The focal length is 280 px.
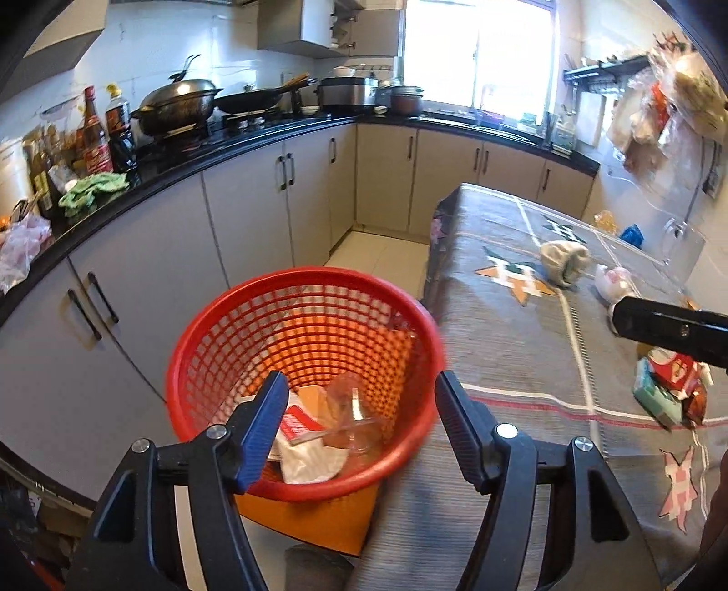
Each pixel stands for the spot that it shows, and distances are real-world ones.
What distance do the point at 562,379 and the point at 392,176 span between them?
157.4 cm

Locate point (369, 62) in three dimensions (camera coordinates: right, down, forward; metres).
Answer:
(0.059, -1.758, 1.475)

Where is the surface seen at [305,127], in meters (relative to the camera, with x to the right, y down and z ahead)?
(-0.220, -0.681, 0.912)

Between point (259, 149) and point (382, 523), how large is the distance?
918 millimetres

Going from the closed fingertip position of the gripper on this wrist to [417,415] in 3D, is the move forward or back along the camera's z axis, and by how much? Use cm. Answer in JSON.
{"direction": "forward", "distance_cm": 2.5}

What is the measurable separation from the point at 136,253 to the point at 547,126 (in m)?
2.249

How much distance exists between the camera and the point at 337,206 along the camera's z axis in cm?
146.9

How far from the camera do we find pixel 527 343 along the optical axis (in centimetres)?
20.4

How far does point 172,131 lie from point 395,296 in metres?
0.973

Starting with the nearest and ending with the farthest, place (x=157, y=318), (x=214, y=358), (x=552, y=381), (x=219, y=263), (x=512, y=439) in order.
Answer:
(x=512, y=439)
(x=552, y=381)
(x=214, y=358)
(x=157, y=318)
(x=219, y=263)

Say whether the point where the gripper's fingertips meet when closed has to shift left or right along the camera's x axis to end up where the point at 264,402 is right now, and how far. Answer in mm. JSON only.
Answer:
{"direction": "left", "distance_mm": 35}

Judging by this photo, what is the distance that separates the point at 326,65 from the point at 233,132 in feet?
4.812

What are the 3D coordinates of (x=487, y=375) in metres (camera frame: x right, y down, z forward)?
(0.090, 0.053, 0.180)

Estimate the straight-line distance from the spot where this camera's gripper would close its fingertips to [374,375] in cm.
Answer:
15.2

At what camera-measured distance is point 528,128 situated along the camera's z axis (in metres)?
1.439

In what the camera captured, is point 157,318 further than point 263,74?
No

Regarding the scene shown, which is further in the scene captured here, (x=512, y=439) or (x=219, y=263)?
(x=219, y=263)

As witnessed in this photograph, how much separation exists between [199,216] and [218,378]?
1.801 feet

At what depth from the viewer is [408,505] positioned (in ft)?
0.381

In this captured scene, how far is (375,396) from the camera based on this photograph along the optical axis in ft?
0.899

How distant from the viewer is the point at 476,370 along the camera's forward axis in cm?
18.3

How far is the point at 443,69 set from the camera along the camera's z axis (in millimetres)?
1426

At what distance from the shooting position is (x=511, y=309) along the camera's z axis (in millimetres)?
237

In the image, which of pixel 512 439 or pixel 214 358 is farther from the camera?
pixel 214 358

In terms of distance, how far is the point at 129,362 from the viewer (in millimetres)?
458

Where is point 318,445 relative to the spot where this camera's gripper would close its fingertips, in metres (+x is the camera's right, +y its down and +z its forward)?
(-0.039, 0.096, 0.095)

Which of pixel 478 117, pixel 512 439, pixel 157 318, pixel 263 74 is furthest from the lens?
pixel 478 117
